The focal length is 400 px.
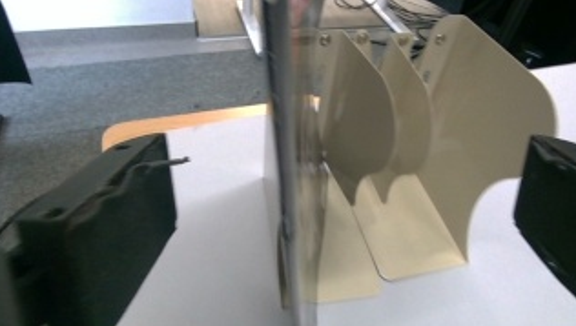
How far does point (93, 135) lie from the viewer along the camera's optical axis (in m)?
1.39

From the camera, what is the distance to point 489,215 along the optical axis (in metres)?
0.39

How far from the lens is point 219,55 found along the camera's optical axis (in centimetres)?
177.1

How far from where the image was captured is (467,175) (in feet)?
1.10

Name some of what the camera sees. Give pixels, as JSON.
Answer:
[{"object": "magazine", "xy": [292, 166]}]

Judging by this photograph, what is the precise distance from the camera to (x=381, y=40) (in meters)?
1.98

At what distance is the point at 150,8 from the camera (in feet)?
5.56

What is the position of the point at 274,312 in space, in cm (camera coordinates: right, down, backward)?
(-1.0, 11.6, -31.1)

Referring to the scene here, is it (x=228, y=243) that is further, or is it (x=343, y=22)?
(x=343, y=22)

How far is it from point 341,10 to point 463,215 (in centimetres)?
204.7

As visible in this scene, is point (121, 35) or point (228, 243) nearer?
point (228, 243)

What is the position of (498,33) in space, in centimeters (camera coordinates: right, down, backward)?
(91.7, -56.4, -163.8)

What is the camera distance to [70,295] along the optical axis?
6.6 centimetres

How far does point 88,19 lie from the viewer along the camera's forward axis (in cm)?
166.1

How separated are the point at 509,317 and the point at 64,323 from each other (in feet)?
1.13

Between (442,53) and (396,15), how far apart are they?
199.8cm

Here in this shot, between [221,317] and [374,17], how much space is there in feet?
6.98

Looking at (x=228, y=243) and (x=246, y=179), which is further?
(x=246, y=179)
